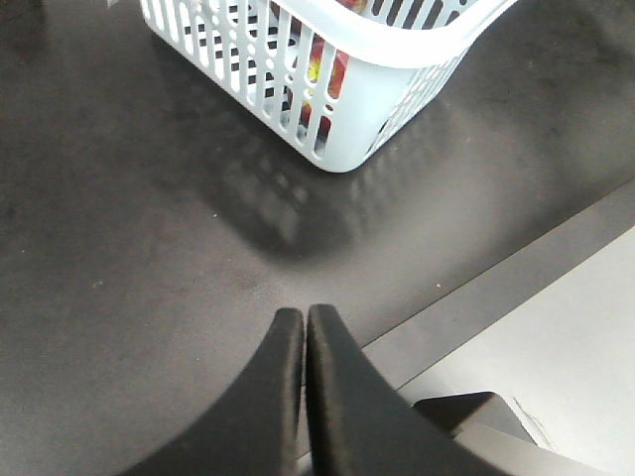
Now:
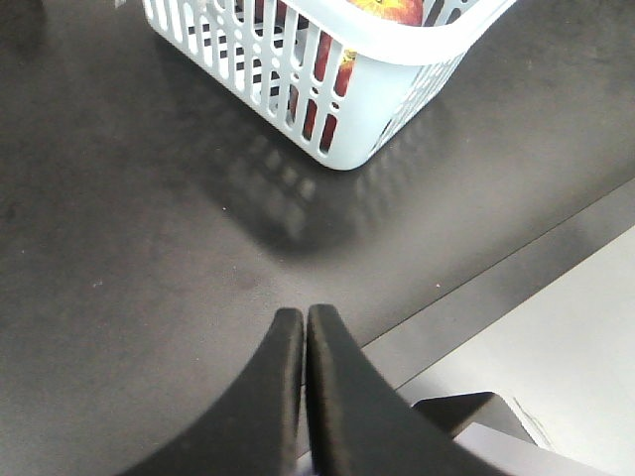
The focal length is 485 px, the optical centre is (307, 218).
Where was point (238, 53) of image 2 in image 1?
[233, 53]
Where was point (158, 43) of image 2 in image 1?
[155, 43]
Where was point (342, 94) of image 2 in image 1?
[336, 97]
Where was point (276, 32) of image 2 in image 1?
[270, 33]
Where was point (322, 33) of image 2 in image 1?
[315, 35]
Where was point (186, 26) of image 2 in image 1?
[182, 26]
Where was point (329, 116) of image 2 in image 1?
[323, 118]
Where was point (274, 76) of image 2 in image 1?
[268, 78]
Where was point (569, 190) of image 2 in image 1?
[568, 191]
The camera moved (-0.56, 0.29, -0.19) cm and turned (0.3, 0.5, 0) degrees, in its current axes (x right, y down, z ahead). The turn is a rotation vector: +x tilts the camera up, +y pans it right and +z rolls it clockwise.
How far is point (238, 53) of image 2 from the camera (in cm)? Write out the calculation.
Same point in image 1: (233, 53)
Lens distortion: small
Without the rotation = (233, 53) rotated by (-0.3, -0.5, 0) degrees = (229, 56)
Parallax in x = 229 - 238 = -9 px, too small to triangulate
Depth by eye ≈ 33.6 cm
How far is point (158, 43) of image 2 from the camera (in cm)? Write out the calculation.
Same point in image 1: (155, 43)
Lens distortion: small
Without the rotation = (155, 43) rotated by (-0.3, -0.5, 0) degrees = (151, 45)
Parallax in x = 151 - 158 = -7 px, too small to triangulate
Depth by eye ≈ 40.9 cm
